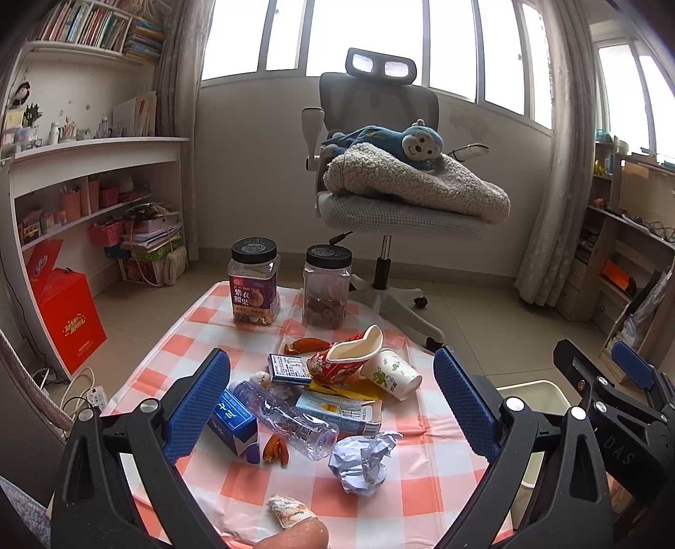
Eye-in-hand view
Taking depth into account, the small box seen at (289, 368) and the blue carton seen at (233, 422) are 5 in apart.
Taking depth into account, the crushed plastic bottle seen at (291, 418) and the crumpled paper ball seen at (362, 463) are 4 in apart.
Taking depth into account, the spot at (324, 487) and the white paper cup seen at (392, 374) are 8 in apart.
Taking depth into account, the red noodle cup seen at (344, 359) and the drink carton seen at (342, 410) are 3 in apart.
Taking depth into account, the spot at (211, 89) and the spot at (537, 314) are 89 in apart.
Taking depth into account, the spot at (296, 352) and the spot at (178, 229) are 45 in apart.
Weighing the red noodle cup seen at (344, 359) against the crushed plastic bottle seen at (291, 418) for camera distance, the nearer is the crushed plastic bottle.
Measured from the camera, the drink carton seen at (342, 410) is 13 in away.
